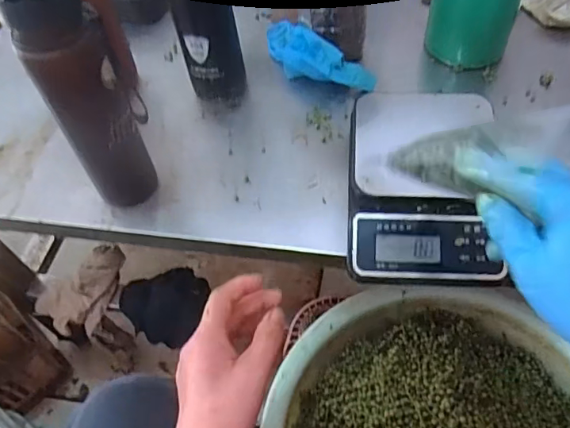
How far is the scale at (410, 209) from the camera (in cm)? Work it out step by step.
Endpoints: (426, 93), (427, 283)
True size ≈ 19.1 cm
Size in pixels = √((427 − 426)² + (283 − 93)²) = 190 px
Focal length ≈ 490 px
Distance = focal length × true size ÷ size in pixels = 490 × 19.1 ÷ 190 = 49.3 cm
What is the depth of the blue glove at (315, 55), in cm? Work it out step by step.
Endpoints: (271, 23), (369, 91)
True size ≈ 14.9 cm
Size in pixels = √((369 − 271)² + (91 − 23)²) = 119 px
Distance = focal length × true size ÷ size in pixels = 490 × 14.9 ÷ 119 = 61.4 cm
